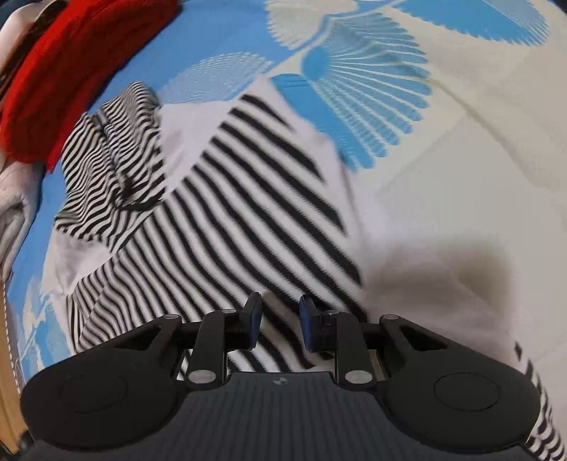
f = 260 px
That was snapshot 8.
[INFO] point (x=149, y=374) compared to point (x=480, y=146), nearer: point (x=149, y=374)
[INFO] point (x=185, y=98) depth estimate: 303 millimeters
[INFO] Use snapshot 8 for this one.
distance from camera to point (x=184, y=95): 305 millimeters
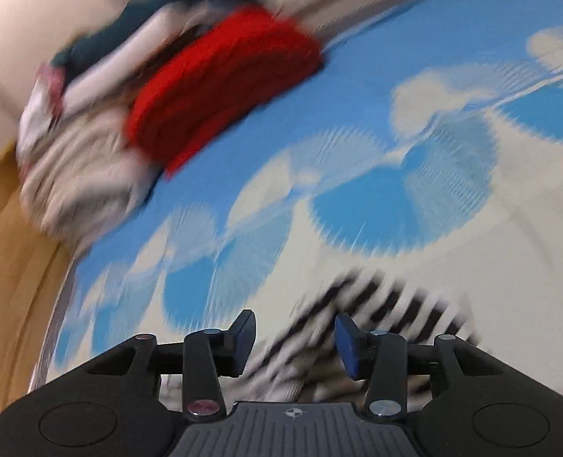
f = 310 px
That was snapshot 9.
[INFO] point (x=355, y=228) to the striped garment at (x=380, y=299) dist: 99 millimeters
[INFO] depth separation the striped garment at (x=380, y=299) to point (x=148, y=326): 210 millimeters
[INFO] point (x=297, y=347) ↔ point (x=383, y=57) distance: 594 millimeters
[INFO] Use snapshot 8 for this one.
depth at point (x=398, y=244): 169 millimeters
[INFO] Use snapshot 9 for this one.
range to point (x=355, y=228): 342 millimeters
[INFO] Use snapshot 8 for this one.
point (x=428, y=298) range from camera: 153 millimeters
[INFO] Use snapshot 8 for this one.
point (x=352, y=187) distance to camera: 190 millimeters
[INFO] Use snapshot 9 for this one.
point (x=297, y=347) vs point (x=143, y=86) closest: point (x=297, y=347)
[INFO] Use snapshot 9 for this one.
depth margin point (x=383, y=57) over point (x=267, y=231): 126 millimeters
